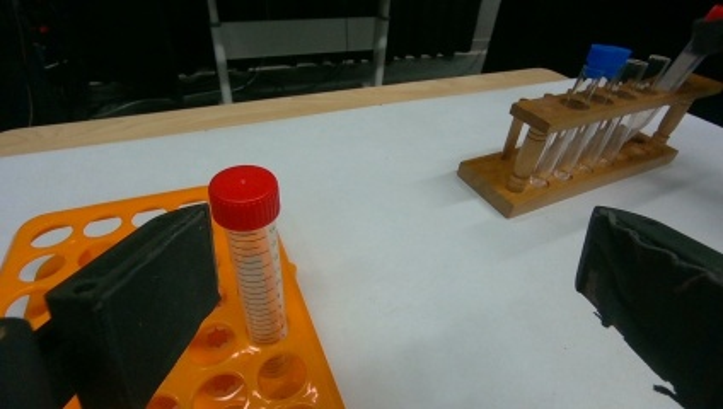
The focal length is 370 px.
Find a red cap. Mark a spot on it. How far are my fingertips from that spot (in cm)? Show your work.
Where the fingertips would meet: pixel (392, 229), depth ≈ 11.4 cm
Red cap: pixel (244, 201), depth ≈ 10.7 cm
Forward = object depth − fingertip depth = 10.7 − 11.4 = -0.7 cm
Right of the fingertips ≈ -4.3 cm
Down from the fingertips ≈ -0.8 cm
Straight-line distance = √(forward² + right² + down²) = √((-0.7)² + (-4.3)² + (-0.8)²) = 4.4 cm
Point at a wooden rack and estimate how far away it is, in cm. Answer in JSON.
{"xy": [495, 174], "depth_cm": 32.1}
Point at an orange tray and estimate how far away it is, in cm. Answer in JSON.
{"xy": [217, 379], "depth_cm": 13.9}
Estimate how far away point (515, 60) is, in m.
1.37
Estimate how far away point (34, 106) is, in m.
1.14
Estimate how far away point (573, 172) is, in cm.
33.5
